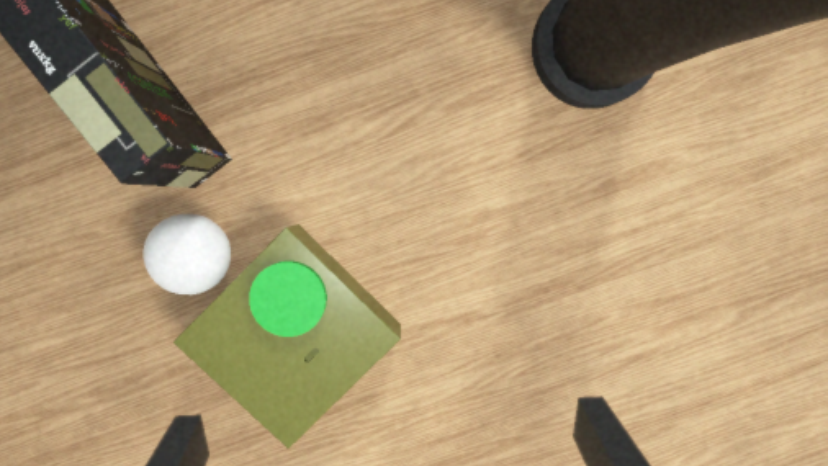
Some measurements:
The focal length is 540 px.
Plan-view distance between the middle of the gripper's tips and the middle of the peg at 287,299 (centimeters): 7.2
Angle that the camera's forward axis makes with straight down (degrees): 4
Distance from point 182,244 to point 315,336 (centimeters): 10.5
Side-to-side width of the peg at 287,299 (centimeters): 5.0
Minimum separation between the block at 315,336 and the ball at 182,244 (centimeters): 0.9
